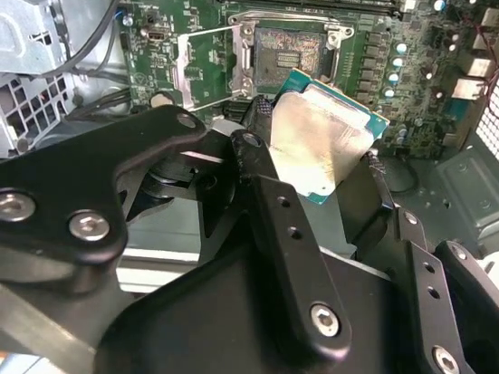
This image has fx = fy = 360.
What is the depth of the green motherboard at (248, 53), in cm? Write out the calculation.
Actual span ≈ 28.9 cm
Edges: (125, 53), (472, 53)
Span in the image = 472 - 125 = 347 px
Distance from the camera = focal length * actual span / span in the image = 360 * 28.9 / 347 = 30.0 cm
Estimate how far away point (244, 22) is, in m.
0.287
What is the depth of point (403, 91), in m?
0.324
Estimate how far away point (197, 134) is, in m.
0.101
